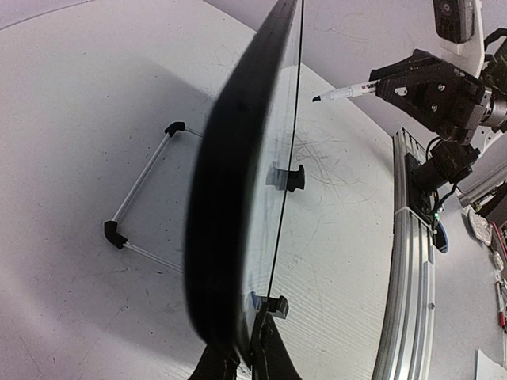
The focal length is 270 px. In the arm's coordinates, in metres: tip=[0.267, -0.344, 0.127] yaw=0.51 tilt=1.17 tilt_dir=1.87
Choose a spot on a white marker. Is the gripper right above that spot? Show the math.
White marker: pixel (356, 90)
Spot straight below the gripper: (178, 341)
Offset right in the image ≈ 0.086 m
Offset up in the image ≈ 0.174 m
Image right, in the arm's axes = (cos(yaw), sin(yaw)) = (cos(0.51), sin(0.51)) = (0.873, 0.488)
Image up, in the arm's axes = (-sin(yaw), cos(yaw)) = (-0.488, 0.873)
Move = offset right * image right + offset up * image up = 0.086 * (0.873, 0.488) + 0.174 * (-0.488, 0.873) = (-0.010, 0.194) m
Goal = tip + move = (0.267, -0.344) + (-0.010, 0.194) = (0.257, -0.150) m
Length of the move = sqrt((-0.010)^2 + 0.194^2) = 0.194 m
Lined up (within 0.02 m)? 0.194 >= 0.02, so no
